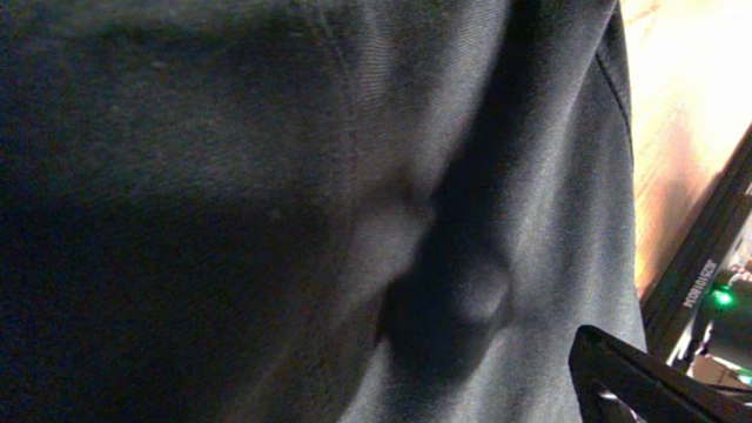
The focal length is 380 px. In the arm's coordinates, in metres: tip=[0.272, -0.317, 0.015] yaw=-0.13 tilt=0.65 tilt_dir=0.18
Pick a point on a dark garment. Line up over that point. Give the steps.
Dark garment: at (196, 169)
Spot straight below the gripper: (336, 313)
Error right in the image ~ -0.033 m
Error up in the image ~ 0.044 m
Image right, in the arm's axes = (cos(yaw), sin(yaw)) = (cos(-0.13), sin(-0.13)) = (0.992, -0.130)
Image up, in the arm's axes = (-sin(yaw), cos(yaw)) = (0.130, 0.992)
Move = error right * image right + error up * image up = -0.033 * (0.992, -0.130) + 0.044 * (0.130, 0.992) = (-0.027, 0.048) m
Goal = tip + move = (0.272, -0.317) + (-0.027, 0.048) = (0.245, -0.269) m
Distance to move = sqrt((-0.027)**2 + 0.048**2) = 0.055 m
Lined up before moving (within 0.02 m)? 0.055 >= 0.02, so no
